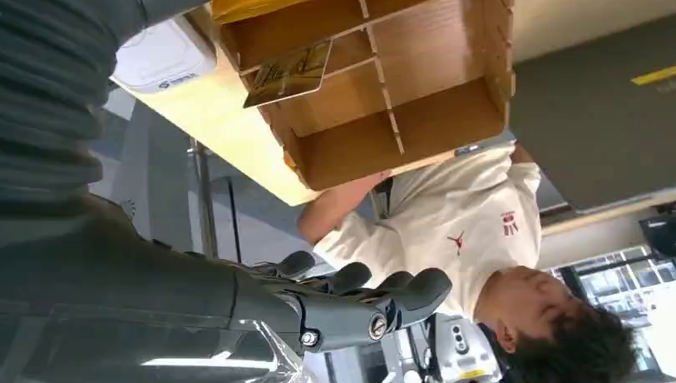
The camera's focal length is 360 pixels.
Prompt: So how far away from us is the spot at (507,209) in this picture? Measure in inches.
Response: I'd say 34.9 inches.

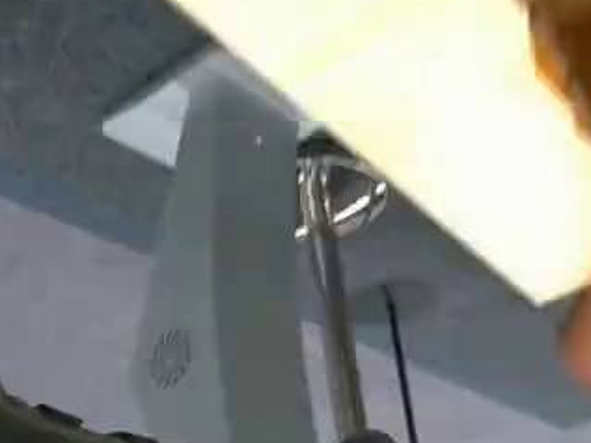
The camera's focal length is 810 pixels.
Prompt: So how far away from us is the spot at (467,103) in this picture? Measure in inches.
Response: I'd say 17.0 inches.

